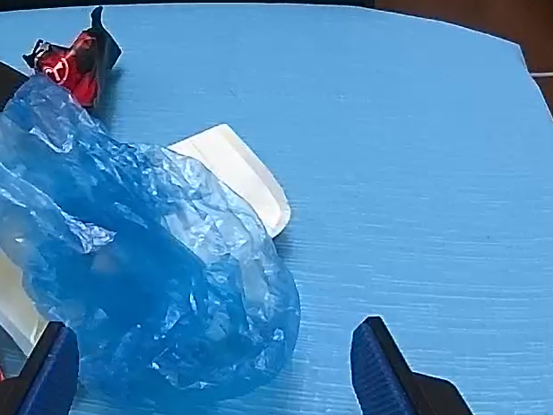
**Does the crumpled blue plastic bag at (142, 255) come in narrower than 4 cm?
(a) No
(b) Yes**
(a) No

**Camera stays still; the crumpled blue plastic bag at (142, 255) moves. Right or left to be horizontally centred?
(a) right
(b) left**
(a) right

